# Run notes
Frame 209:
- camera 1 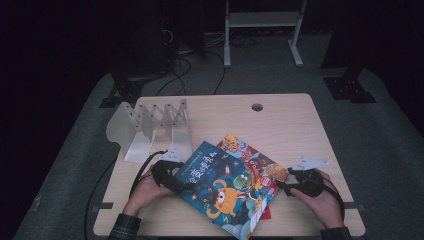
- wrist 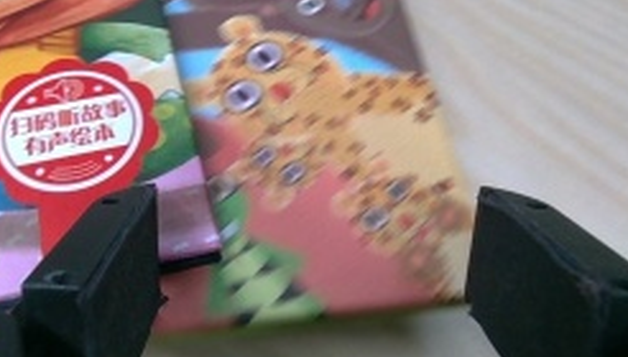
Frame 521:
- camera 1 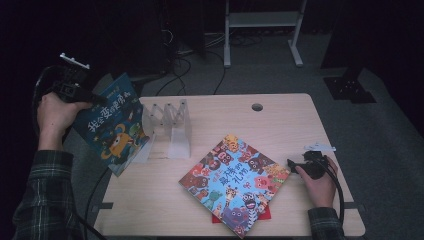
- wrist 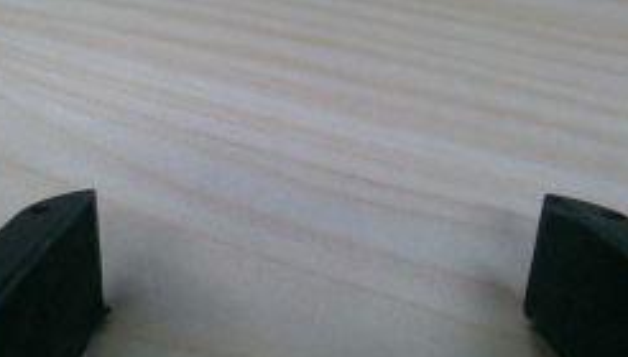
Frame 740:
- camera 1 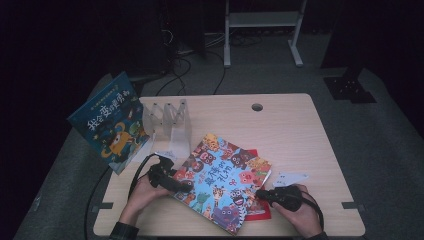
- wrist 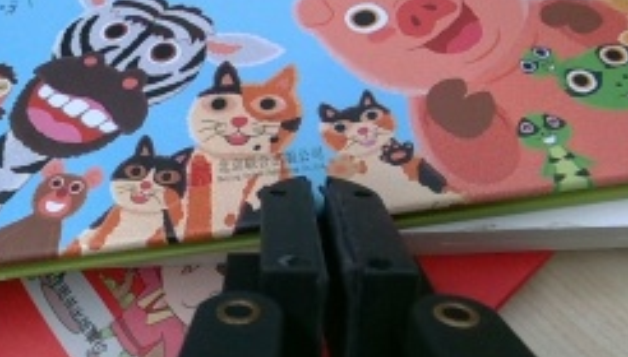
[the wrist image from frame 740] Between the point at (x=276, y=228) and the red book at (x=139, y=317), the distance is 0.043 m.
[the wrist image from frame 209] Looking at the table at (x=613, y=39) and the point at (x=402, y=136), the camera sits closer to the point at (x=402, y=136).
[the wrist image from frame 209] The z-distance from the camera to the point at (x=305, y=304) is 0.111 m.
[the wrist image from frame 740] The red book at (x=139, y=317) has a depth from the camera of 0.103 m.
